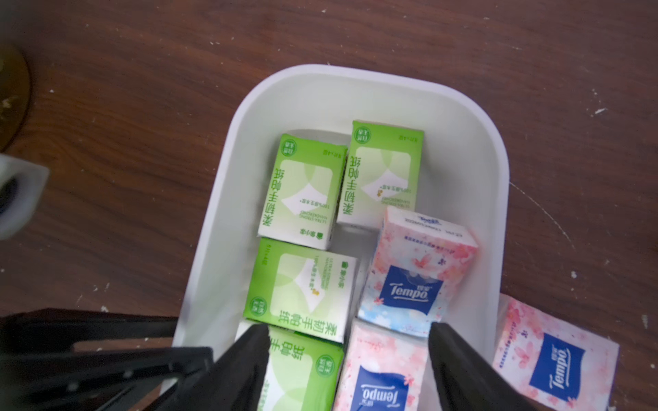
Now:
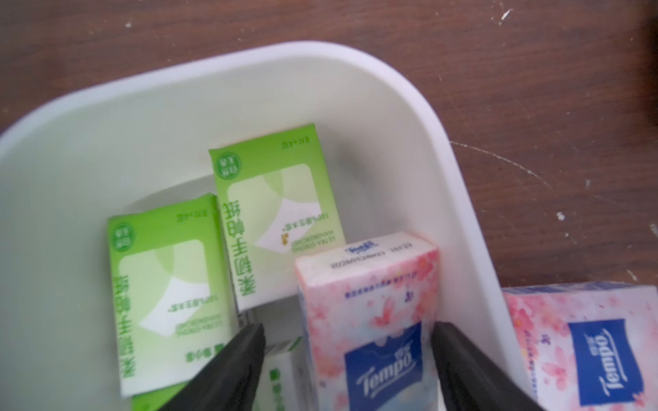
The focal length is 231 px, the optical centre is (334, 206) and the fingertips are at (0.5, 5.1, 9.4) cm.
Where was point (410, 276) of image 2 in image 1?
[448, 251]
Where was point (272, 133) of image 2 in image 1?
[396, 127]
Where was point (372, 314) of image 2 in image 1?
[414, 256]
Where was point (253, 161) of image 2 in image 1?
[378, 139]
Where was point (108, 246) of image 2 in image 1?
[278, 149]
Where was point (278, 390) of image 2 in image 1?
[343, 274]
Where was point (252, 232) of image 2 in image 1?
[362, 179]
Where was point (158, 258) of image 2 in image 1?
[305, 169]
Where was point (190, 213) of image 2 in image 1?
[331, 152]
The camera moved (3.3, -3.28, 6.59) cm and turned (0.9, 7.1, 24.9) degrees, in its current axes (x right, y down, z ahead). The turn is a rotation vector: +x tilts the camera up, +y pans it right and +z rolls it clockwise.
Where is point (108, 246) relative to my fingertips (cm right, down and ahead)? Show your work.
Match in image 1: (278, 149)
Lens distortion: small
With the camera's turn undone = (278, 149) rotated by (-0.9, -7.1, -24.9) degrees = (228, 187)
Shift in x = 228 - 108 = 120 px
Pixels from centre = 228 - 334 = -106 px
Depth = (focal length * move right - pixels from centre * move ahead) / shift = (231 * 3.3 - (-106) * 6.59) / 120 = (762.3 - (-698.54)) / 120 = 1460.84 / 120 = 12.2 cm
Right of the camera = (x - centre x) * depth / focal length = (108 - 334) * 12.2 / 231 = -11.9 cm
Down from the camera = (y - centre y) * depth / focal length = (246 - 206) * 12.2 / 231 = 2.1 cm
Offset = (right, down, depth) - fingertips = (-11.9, 2.1, 12.2) - (0.5, 5.1, 9.4) = (-12.4, -3.0, 2.8) cm
Between the fingers? no
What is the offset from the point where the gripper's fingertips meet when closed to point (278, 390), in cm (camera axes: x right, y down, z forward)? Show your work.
Match in image 1: (343, 274)
Lens distortion: small
With the camera's turn undone = (343, 274) rotated by (-0.9, -7.1, -24.9) degrees = (344, 273)
Shift in y = 273 - 390 = -117 px
Pixels from centre = 273 - 206 = 67 px
Depth = (focal length * move down - pixels from centre * move ahead) / shift = (231 * (-3.28) - 67 * 6.59) / (-117) = (-757.68 - 441.53) / (-117) = -1199.21 / (-117) = 10.2 cm
Right of the camera ~ -2.5 cm
Down from the camera ~ 7.6 cm
Offset = (right, down, depth) - fingertips = (-2.5, 7.6, 10.2) - (0.5, 5.1, 9.4) = (-3.0, 2.5, 0.8) cm
Between the fingers? no
